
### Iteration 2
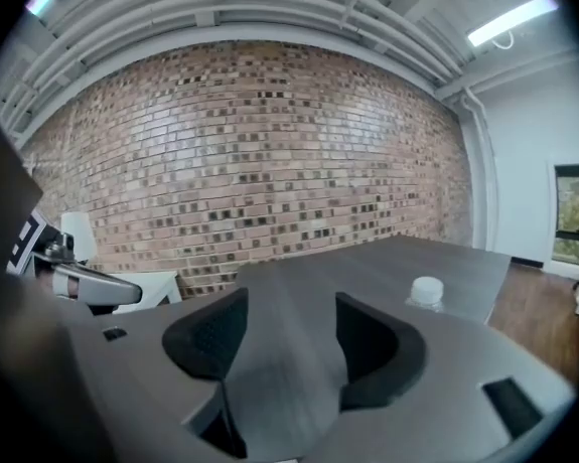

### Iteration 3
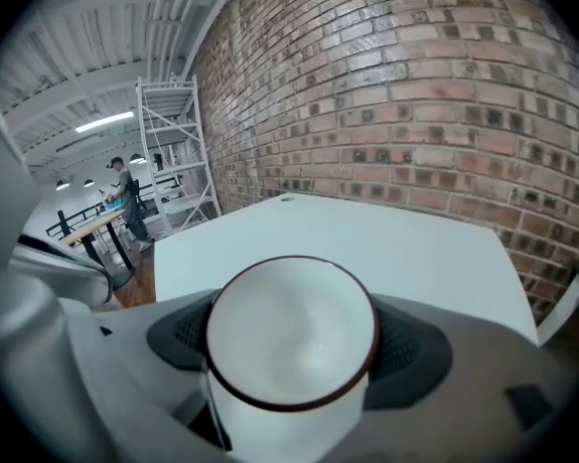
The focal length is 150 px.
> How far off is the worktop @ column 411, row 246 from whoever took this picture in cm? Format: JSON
{"estimate_cm": 26.2}
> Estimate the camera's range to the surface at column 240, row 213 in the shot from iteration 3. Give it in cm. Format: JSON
{"estimate_cm": 54.9}
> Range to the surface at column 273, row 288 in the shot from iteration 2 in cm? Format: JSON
{"estimate_cm": 56.9}
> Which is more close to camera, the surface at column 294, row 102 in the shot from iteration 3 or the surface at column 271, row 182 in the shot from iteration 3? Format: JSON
{"estimate": "surface at column 294, row 102 in the shot from iteration 3"}
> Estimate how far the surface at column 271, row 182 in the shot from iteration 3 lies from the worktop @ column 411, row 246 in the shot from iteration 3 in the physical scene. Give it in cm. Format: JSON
{"estimate_cm": 73.6}
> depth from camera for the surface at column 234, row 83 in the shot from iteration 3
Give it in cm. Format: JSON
{"estimate_cm": 69.3}
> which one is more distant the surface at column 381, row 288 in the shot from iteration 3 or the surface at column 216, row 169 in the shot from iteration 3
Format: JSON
{"estimate": "surface at column 216, row 169 in the shot from iteration 3"}
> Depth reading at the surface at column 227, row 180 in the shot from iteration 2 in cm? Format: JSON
{"estimate_cm": 76.1}
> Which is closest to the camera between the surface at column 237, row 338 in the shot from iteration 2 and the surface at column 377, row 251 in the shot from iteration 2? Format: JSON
{"estimate": "surface at column 237, row 338 in the shot from iteration 2"}
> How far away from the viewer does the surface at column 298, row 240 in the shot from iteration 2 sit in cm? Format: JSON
{"estimate_cm": 89.3}
